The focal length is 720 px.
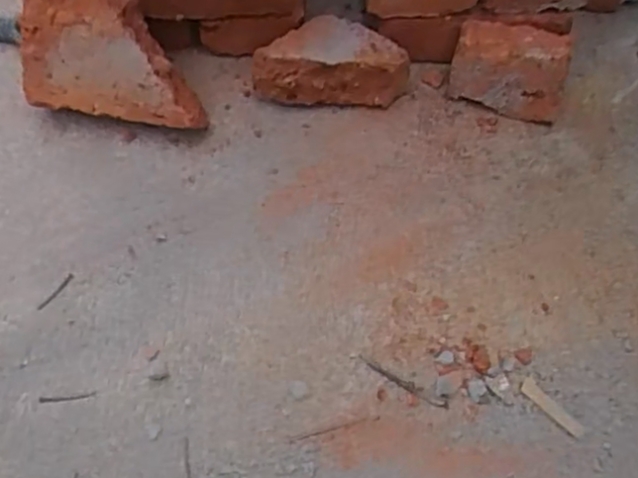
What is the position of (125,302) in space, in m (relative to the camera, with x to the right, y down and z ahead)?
(-0.151, 0.049, 0.567)

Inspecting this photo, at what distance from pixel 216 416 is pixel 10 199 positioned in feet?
0.881

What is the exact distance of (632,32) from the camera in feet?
2.442

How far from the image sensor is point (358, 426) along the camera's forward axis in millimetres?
514

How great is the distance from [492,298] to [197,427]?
0.812ft

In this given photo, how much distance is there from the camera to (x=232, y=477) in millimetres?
492

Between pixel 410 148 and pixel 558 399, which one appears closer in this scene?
pixel 558 399

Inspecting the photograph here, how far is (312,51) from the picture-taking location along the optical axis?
650 millimetres

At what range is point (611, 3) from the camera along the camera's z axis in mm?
747

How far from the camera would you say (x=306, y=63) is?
25.43 inches

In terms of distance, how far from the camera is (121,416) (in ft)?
1.698

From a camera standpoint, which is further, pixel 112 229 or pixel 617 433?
pixel 112 229

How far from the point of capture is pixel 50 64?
632mm

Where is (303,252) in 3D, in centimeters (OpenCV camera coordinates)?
(-1.3, 1.1, 59.6)

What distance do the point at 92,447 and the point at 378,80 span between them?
0.390m

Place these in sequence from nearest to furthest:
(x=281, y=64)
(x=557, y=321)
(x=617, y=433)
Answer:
(x=617, y=433) → (x=557, y=321) → (x=281, y=64)

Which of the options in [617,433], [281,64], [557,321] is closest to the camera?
[617,433]

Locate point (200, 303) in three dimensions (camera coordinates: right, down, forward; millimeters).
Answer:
(-93, 50, 568)

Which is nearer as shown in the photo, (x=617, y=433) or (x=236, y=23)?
(x=617, y=433)

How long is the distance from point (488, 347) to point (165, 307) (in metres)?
0.251

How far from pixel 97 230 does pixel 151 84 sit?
0.134 metres

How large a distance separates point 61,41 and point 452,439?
45.7cm

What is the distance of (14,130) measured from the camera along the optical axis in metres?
0.659
